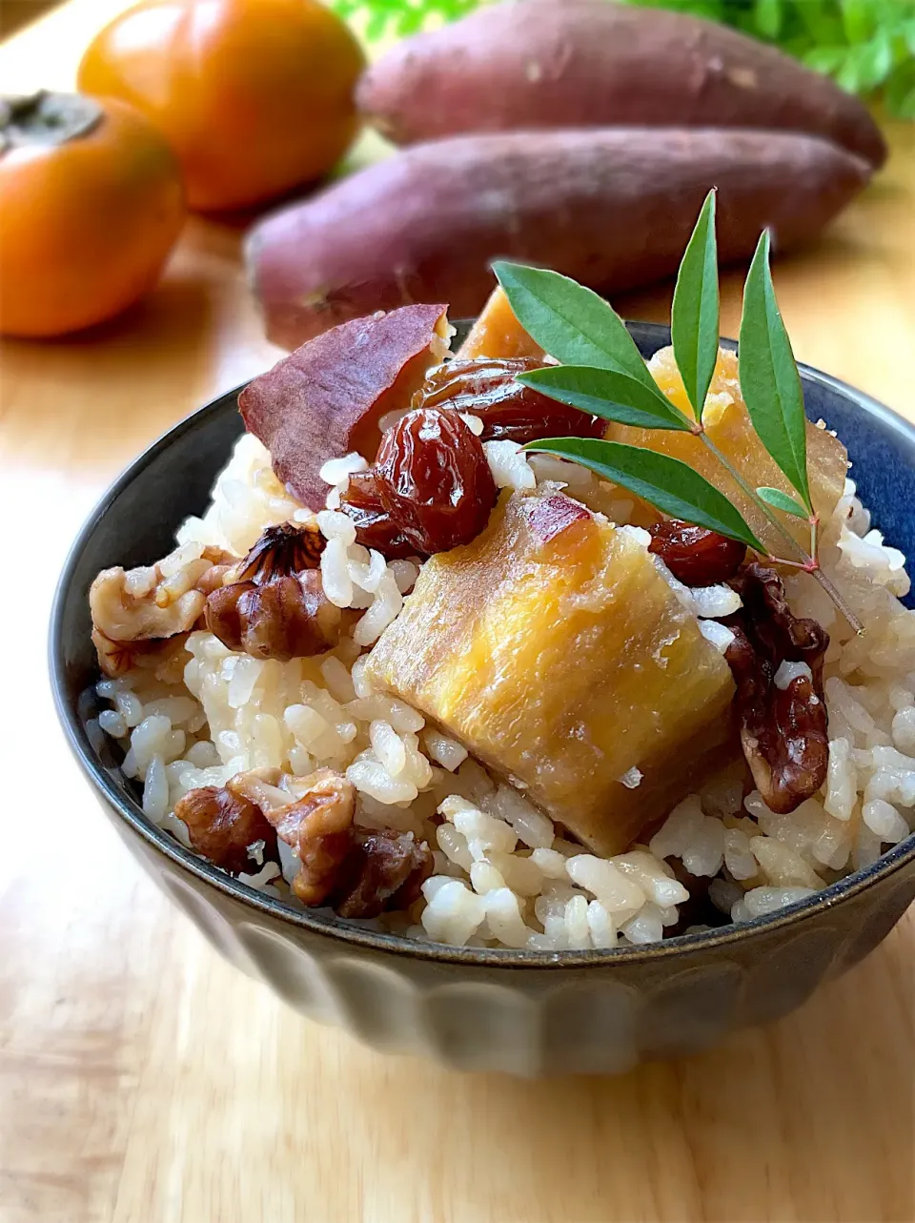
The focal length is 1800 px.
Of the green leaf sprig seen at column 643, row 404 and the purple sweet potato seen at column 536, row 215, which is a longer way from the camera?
purple sweet potato
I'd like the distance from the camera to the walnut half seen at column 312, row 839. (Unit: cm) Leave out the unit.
22.0
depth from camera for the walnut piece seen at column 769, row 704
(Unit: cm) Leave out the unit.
23.1
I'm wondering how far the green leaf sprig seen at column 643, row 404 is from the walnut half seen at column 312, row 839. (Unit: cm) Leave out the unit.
6.9
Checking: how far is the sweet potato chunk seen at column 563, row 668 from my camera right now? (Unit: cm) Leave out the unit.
22.1
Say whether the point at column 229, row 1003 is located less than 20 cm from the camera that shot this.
No.
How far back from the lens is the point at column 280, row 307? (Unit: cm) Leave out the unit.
42.6
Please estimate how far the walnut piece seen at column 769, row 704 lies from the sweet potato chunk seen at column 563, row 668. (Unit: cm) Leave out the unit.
2.9
